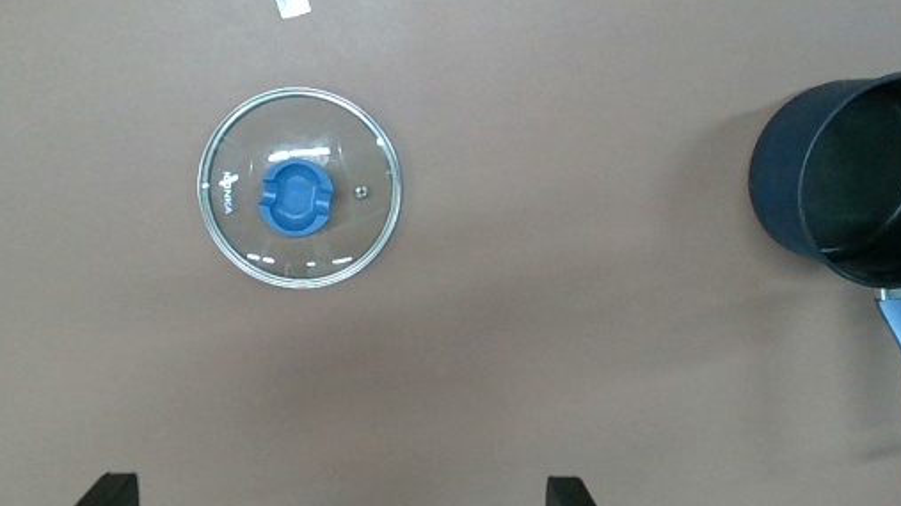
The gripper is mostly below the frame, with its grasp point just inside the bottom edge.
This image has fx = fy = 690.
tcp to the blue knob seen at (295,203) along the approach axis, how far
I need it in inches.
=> 14.8
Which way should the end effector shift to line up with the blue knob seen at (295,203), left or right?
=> left
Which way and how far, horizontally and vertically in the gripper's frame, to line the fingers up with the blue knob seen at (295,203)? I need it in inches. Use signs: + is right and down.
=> (-2.5, -2.0)
